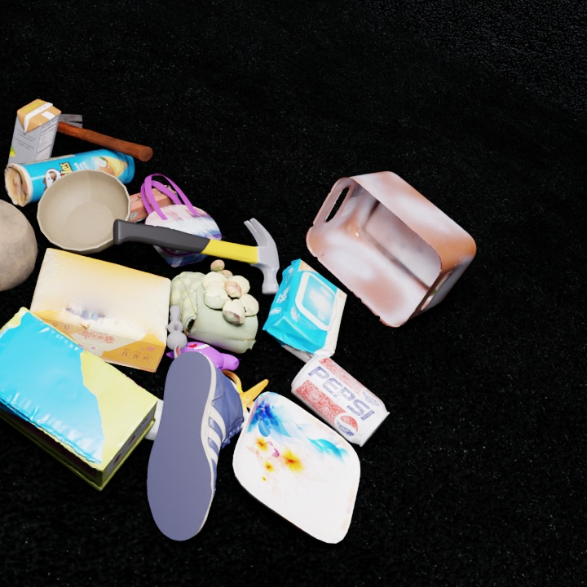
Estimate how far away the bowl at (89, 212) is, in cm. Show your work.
Opposite edges: (37, 212), (130, 212)
Physical size parallel to the image plane ≈ 15.3 cm
Size in pixels = 130 - 37 = 93 px
Focal length ≈ 750 px
Distance = focal length × physical size / size in pixels = 750 × 15.3 / 93 = 123.4 cm
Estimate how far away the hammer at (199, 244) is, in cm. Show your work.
Opposite edges: (114, 220), (276, 275)
Physical size parallel to the image plane ≈ 27.9 cm
Size in pixels = √((276 - 114)² + (275 - 220)²) = 171 px
Distance = focal length × physical size / size in pixels = 750 × 27.9 / 171 = 122.4 cm
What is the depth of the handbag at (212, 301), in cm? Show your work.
Opposite edges: (217, 259), (218, 348)
Physical size parallel to the image plane ≈ 13.6 cm
Size in pixels = √((218 - 217)² + (348 - 259)²) = 89 px
Distance = focal length × physical size / size in pixels = 750 × 13.6 / 89 = 114.6 cm
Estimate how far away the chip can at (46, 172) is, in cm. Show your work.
Opposite edges: (4, 185), (135, 164)
Physical size parallel to the image plane ≈ 23.0 cm
Size in pixels = √((135 - 4)² + (185 - 164)²) = 133 px
Distance = focal length × physical size / size in pixels = 750 × 23.0 / 133 = 129.7 cm
